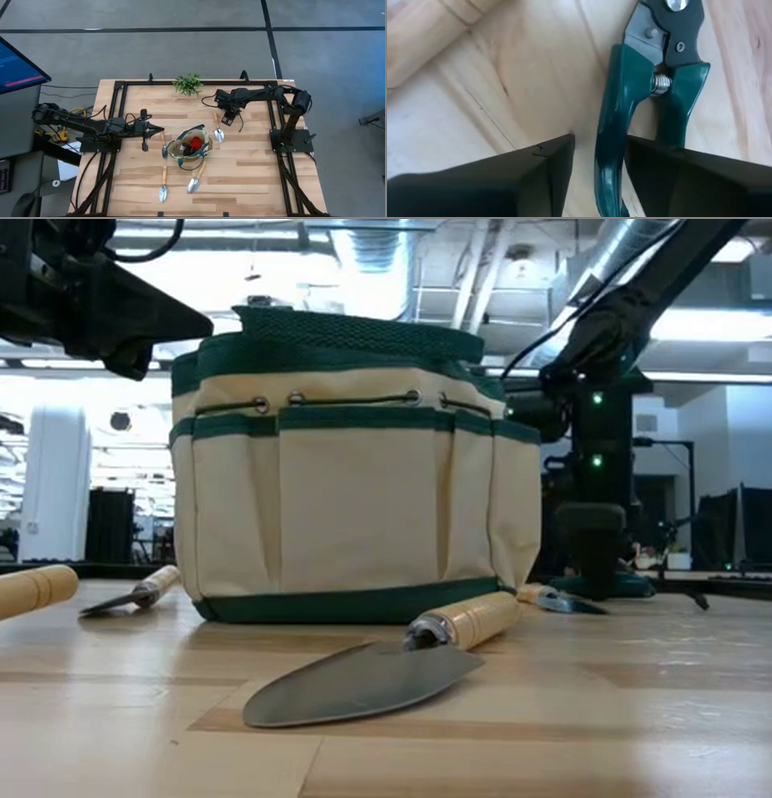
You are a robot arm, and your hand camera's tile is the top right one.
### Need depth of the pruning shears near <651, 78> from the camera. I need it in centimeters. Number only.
8.1

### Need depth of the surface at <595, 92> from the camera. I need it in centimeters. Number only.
8.9

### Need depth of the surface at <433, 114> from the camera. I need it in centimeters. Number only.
8.2

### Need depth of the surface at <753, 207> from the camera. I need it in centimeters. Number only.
3.9

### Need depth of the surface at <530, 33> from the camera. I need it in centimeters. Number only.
7.7

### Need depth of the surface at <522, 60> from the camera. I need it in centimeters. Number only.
8.0

